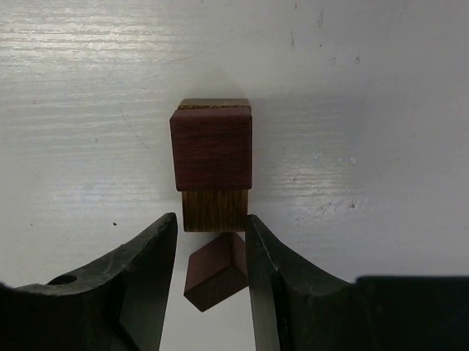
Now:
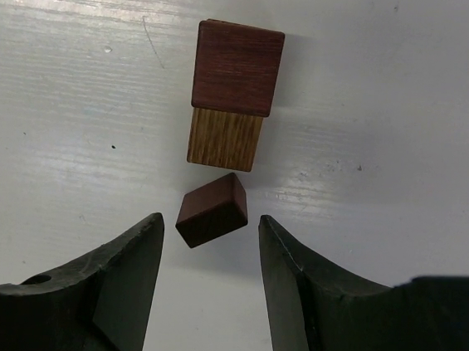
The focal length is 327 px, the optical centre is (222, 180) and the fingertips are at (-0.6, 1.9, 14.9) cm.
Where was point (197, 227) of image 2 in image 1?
[205, 292]
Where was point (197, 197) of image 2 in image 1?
[201, 262]
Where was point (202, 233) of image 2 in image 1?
[210, 297]
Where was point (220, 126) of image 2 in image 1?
[209, 197]
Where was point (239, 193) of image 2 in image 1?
[239, 252]
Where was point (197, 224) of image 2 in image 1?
[204, 289]
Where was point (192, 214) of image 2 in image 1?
[198, 281]
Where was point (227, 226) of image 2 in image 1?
[231, 288]
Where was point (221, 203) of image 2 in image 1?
[223, 269]
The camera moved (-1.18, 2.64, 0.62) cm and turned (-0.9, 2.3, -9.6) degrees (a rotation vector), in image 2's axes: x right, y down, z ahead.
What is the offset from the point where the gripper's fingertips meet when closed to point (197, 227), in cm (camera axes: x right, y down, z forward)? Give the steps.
In image 1: (205, 292)
Lens distortion: small
Without the rotation = (205, 292) rotated by (0.9, -2.3, 9.6) degrees = (174, 281)
Parallax in y = 281 - 227 = 54 px
Pixels from centre = 281 - 180 = 101 px
Depth = (focal length · move down - pixels from centre · move ahead) / parallax = (327 · 2.64 - 101 · 0.62) / 54 = (863.28 - 62.62) / 54 = 800.66 / 54 = 14.8 cm
Right of the camera = (x - centre x) · depth / focal length = (197 - 222) · 14.8 / 327 = -1.1 cm
Down from the camera = (y - centre y) · depth / focal length = (227 - 180) · 14.8 / 327 = 2.1 cm
Offset = (right, down, depth) - fingertips = (-1.1, 2.1, 14.8) - (-0.6, 1.9, 14.9) = (-0.5, 0.2, -0.1) cm
Is that point where the fingertips would close? yes
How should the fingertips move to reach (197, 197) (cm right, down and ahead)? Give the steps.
In image 1: (201, 262)
Lens distortion: small
Without the rotation = (201, 262) rotated by (0.9, -2.3, 9.6) degrees = (175, 251)
Parallax in y = 251 - 197 = 54 px
Pixels from centre = 251 - 180 = 71 px
Depth = (focal length · move down - pixels from centre · move ahead) / parallax = (327 · 2.64 - 71 · 0.62) / 54 = (863.28 - 44.02) / 54 = 819.26 / 54 = 15.2 cm
Right of the camera = (x - centre x) · depth / focal length = (197 - 222) · 15.2 / 327 = -1.2 cm
Down from the camera = (y - centre y) · depth / focal length = (197 - 180) · 15.2 / 327 = 0.8 cm
Offset = (right, down, depth) - fingertips = (-1.2, 0.8, 15.2) - (-0.6, 1.9, 14.9) = (-0.6, -1.1, 0.3) cm
Is that point where the fingertips would close? maybe
